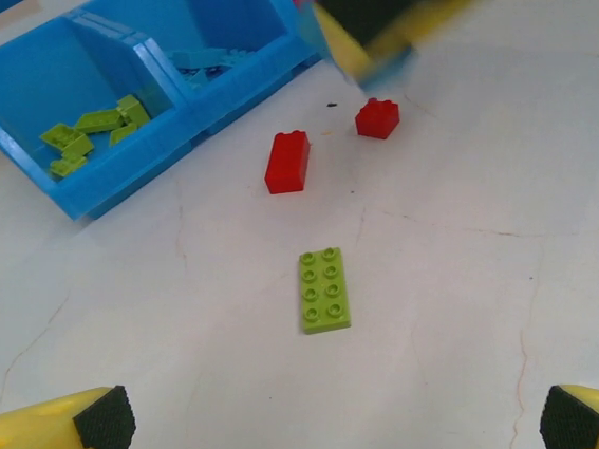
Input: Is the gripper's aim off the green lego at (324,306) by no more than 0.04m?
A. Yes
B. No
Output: B
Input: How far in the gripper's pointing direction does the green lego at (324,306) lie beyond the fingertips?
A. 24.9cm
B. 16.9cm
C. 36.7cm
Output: B
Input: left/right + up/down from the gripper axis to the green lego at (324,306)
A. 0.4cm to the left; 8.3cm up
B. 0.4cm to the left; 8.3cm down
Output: B
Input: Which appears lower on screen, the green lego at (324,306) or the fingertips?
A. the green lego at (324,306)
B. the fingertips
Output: B
